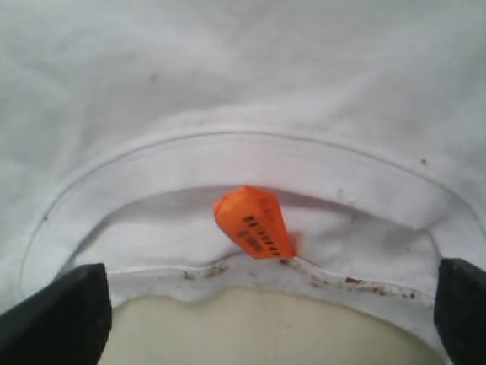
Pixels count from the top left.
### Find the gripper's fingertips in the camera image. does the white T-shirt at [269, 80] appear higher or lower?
The white T-shirt at [269, 80] is higher in the camera image.

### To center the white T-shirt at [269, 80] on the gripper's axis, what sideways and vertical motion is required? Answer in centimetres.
Go 0.1 centimetres to the left and 5.4 centimetres up.

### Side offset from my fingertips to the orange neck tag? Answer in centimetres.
About 0.6 centimetres to the left.

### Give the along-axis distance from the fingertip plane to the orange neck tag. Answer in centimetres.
1.6 centimetres in the pointing direction.

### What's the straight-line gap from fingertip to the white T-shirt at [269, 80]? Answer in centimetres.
That's about 6.9 centimetres.

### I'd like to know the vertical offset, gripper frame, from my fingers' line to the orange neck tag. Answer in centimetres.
Shift 1.3 centimetres up to line up.

